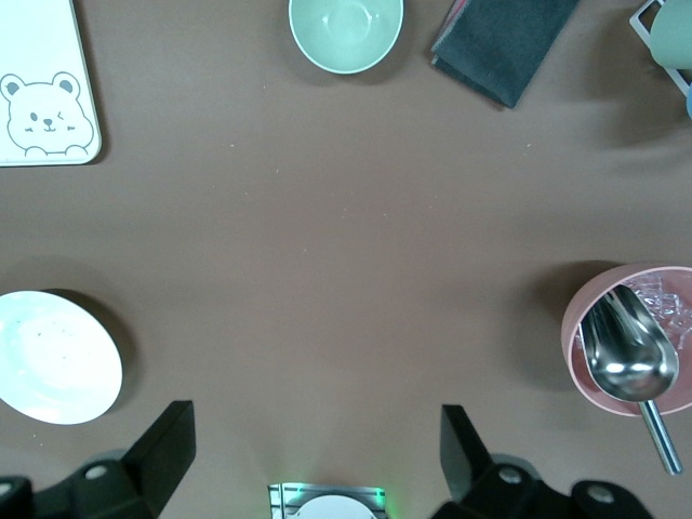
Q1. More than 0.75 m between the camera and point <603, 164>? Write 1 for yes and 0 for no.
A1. 0

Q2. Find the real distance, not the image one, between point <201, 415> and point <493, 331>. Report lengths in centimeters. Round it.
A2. 48 cm.

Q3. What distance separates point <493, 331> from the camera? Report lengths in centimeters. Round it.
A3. 60 cm.

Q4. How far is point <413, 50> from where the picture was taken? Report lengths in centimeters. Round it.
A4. 49 cm.

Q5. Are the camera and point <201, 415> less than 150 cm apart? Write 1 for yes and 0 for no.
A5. 1

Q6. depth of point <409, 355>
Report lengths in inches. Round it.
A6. 24 in.

